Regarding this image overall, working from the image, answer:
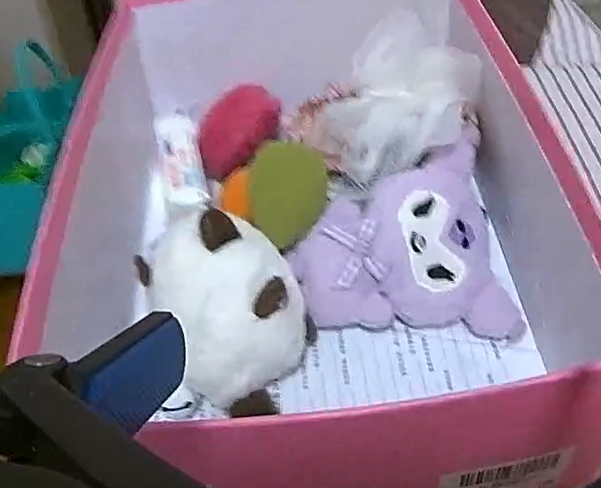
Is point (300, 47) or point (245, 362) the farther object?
point (300, 47)

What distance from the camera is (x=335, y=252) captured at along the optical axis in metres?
0.308

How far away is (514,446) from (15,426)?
16.4 cm

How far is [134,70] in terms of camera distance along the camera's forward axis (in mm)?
381

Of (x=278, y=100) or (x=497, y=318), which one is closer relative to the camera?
(x=497, y=318)

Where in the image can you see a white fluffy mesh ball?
(412, 85)

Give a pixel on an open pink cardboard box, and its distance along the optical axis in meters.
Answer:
(385, 447), 0.194 meters

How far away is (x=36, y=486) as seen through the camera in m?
0.066

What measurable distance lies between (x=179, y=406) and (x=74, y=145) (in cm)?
12.3

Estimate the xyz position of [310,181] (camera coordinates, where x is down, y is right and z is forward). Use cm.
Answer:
(-3.0, 0.5, 31.8)

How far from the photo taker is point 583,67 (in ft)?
1.522

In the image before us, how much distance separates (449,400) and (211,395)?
133mm

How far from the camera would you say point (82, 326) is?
26.0 cm

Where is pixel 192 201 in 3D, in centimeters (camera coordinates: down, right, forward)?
(-2.1, -5.6, 34.1)

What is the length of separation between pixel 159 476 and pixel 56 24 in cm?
129.9

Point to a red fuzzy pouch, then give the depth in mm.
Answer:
(239, 126), 382 mm

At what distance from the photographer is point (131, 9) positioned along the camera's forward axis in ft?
1.240

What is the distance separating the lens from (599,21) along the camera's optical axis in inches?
47.72

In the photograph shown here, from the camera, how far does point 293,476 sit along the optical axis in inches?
8.11
